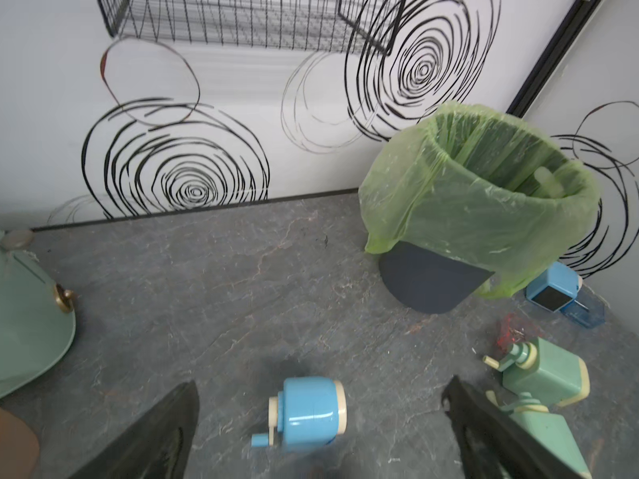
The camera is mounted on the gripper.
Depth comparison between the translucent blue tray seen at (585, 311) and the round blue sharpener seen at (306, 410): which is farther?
the translucent blue tray

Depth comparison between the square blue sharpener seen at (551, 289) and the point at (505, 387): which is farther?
the square blue sharpener seen at (551, 289)

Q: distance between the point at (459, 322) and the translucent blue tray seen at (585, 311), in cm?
about 24.2 cm

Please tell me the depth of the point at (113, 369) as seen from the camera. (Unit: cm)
about 33.7 cm

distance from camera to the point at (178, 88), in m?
about 0.413 m

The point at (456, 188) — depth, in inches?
about 11.2 in

